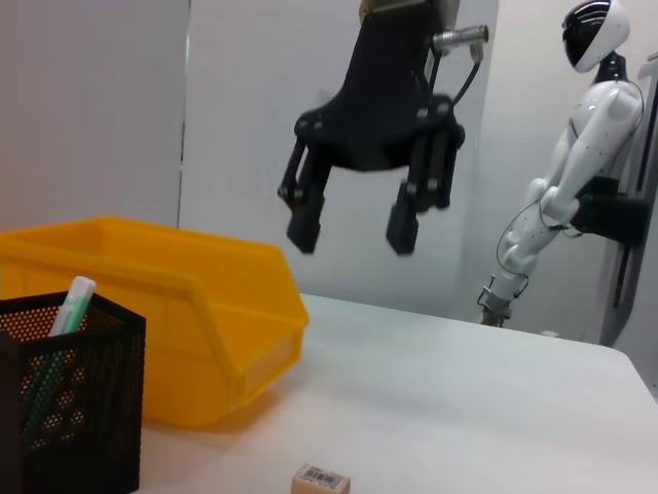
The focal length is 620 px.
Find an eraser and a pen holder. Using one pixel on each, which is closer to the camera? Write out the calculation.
Eraser: at (312, 479), depth ≈ 39.2 cm
Pen holder: at (72, 388), depth ≈ 33.5 cm
Comparison: 33.5 < 39.2
Answer: pen holder
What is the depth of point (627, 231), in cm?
185.0
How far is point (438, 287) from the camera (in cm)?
84.7
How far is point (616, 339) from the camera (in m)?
1.93
